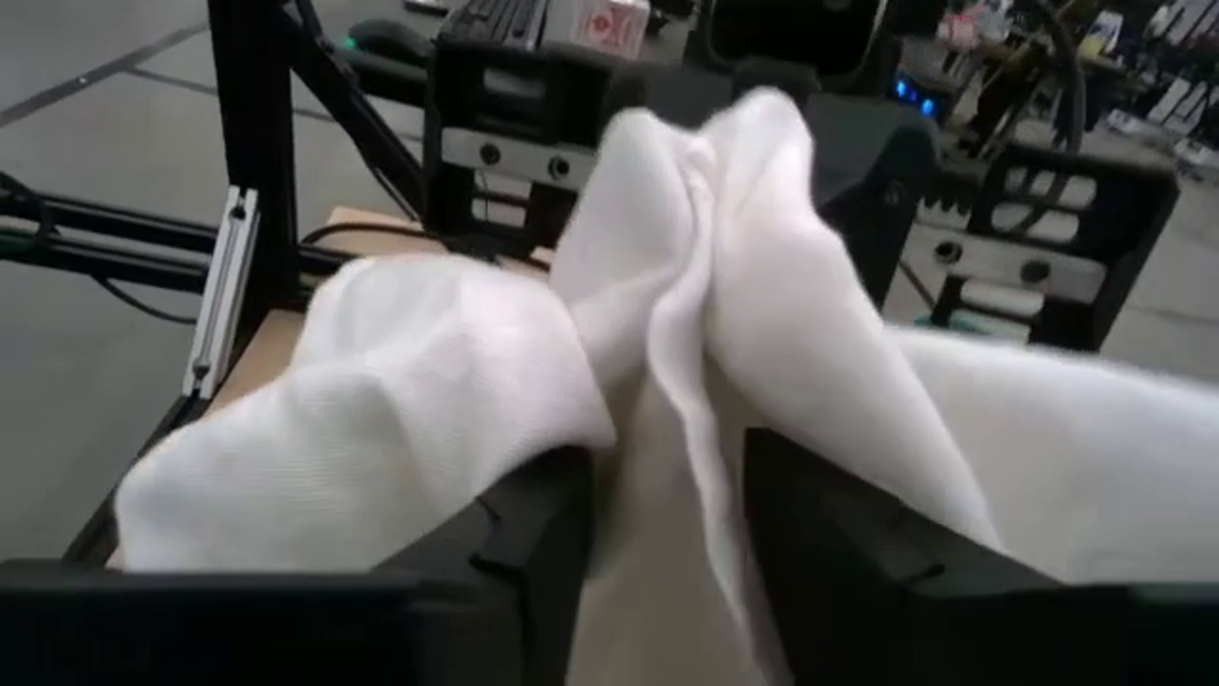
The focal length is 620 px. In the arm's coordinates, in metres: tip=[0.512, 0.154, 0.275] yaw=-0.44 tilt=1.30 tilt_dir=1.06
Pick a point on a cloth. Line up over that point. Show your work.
Cloth: pixel (699, 332)
Where the gripper would land: (669, 451)
Gap right in the picture ≈ -0.005 m (measured parallel to the ground, though from here the point appears right of the landing spot)
Gap up in the picture ≈ -0.007 m (measured parallel to the ground, though from here the point appears above the landing spot)
Picture right, in the arm's axes = (cos(yaw), sin(yaw)) = (cos(-0.44), sin(-0.44)) = (0.905, -0.426)
Picture up, in the arm's axes = (-sin(yaw), cos(yaw)) = (0.426, 0.905)
Move = gap right × picture right + gap up × picture up = -0.005 × (0.905, -0.426) + (-0.007) × (0.426, 0.905) = (-0.008, -0.004) m
Goal = tip + move = (0.512, 0.154) + (-0.008, -0.004) = (0.504, 0.150) m
Distance to move = √((-0.008)² + (-0.004)²) = 0.009 m
Lined up already (within 0.02 m)? 0.009 < 0.02, so yes
